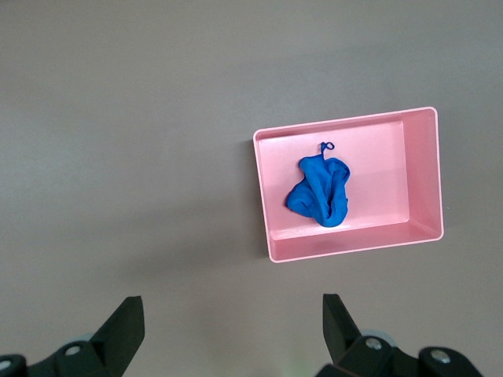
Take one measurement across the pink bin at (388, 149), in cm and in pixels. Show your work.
Real span ≈ 33.2 cm
Edge pixels: (262, 197), (439, 173)
Span in pixels = √((439 − 262)² + (197 − 173)²) = 179 px
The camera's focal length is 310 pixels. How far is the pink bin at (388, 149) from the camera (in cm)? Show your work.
Depth = focal length × real span / span in pixels = 310 × 33.2 / 179 = 57.5 cm
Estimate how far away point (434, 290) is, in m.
0.667
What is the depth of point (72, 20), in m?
0.582
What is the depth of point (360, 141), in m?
0.619
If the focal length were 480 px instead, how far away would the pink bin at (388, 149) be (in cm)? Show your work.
Depth = focal length × real span / span in pixels = 480 × 33.2 / 179 = 89.0 cm
